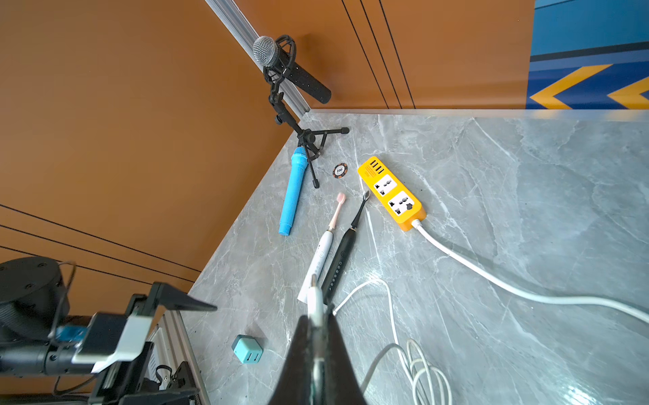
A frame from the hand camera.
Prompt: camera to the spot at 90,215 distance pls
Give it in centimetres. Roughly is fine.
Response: It's 54cm away.

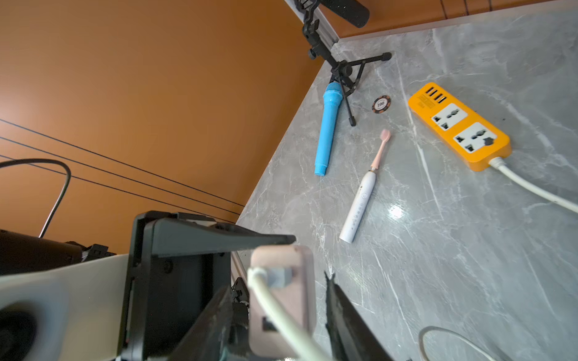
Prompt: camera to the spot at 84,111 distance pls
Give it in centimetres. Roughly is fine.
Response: It's 46cm away.

